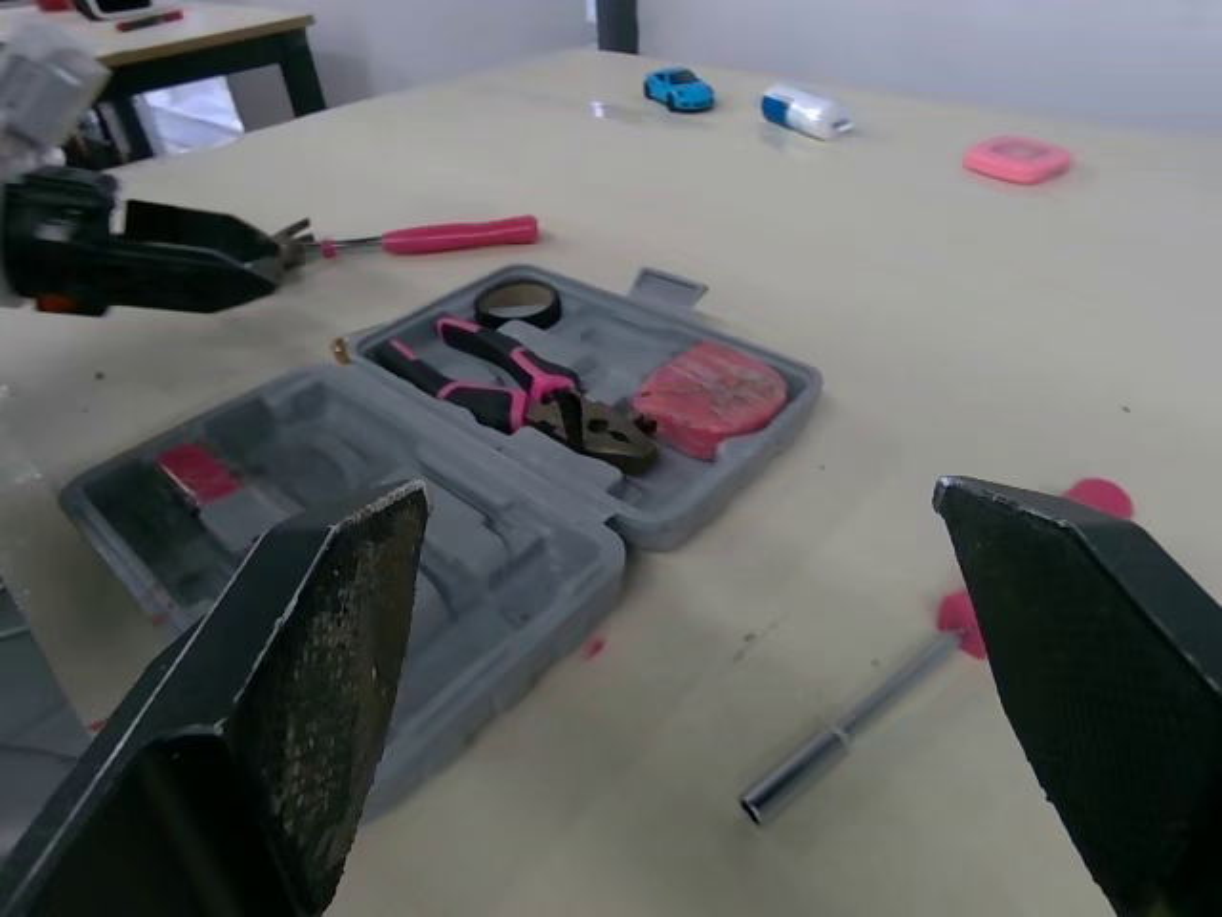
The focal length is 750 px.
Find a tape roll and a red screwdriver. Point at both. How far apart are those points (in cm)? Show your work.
Tape roll: pixel (516, 300), depth ≈ 40.1 cm
Red screwdriver: pixel (520, 230), depth ≈ 48.0 cm
Difference across the image ≈ 6.3 cm
Depth difference = 48.0 − 40.1 = 7.9 cm
Straight-line distance = √(difference across the image² + depth difference²) = √(6.3² + 7.9²) = 10.1 cm
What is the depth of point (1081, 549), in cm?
7.1
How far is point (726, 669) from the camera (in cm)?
23.5
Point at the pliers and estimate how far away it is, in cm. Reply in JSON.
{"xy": [548, 402], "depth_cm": 31.4}
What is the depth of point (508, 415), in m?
0.305
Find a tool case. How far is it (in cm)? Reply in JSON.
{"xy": [531, 524], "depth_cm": 26.3}
